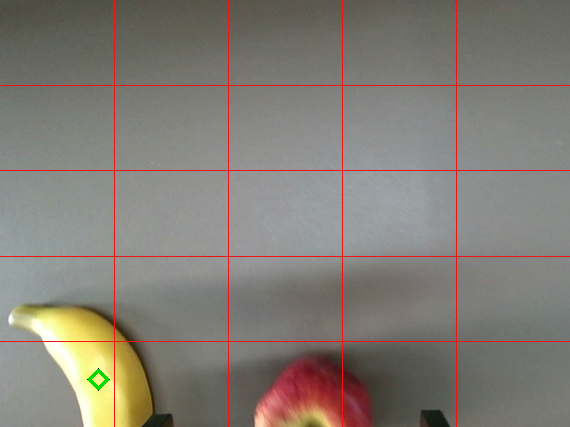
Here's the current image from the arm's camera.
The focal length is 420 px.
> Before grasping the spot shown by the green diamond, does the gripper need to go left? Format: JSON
{"value": true}
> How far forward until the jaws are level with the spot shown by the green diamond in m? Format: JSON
{"value_m": 0.100}
